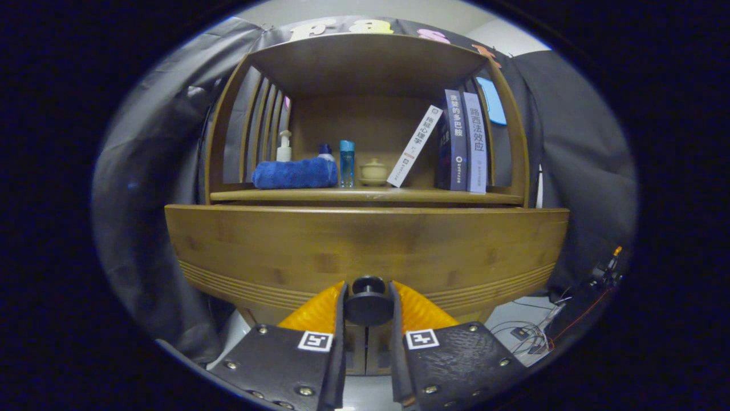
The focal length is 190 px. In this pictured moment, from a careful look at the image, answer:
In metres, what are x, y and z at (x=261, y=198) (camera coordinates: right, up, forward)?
(-0.151, 0.023, 0.232)

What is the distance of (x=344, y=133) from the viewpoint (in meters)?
0.550

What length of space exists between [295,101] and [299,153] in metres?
0.209

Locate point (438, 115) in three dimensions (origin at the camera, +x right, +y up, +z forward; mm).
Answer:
(163, 265, 363)

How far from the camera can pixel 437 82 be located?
1.146 ft

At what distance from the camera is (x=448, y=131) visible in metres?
0.354

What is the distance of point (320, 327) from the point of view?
0.077 m

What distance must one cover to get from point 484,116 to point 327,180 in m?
0.401

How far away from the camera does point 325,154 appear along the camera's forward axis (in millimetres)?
476

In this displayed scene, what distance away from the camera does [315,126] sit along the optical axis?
54.1cm

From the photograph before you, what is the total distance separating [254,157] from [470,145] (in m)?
0.452

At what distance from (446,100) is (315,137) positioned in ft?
1.364

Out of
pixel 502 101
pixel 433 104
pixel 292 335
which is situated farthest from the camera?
pixel 433 104

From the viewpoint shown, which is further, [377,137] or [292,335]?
[377,137]

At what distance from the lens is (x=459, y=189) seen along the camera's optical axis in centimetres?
35.8

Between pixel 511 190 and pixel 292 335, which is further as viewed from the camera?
pixel 511 190

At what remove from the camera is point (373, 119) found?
542 millimetres

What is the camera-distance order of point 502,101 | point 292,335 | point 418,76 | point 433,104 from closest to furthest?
point 292,335 → point 502,101 → point 418,76 → point 433,104

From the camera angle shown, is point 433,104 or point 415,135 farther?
point 433,104

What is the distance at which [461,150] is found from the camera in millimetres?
340

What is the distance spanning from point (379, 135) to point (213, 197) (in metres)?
0.507

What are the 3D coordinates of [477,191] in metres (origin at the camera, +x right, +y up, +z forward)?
(0.219, 0.050, 0.331)

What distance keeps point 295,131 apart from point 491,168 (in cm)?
59.2
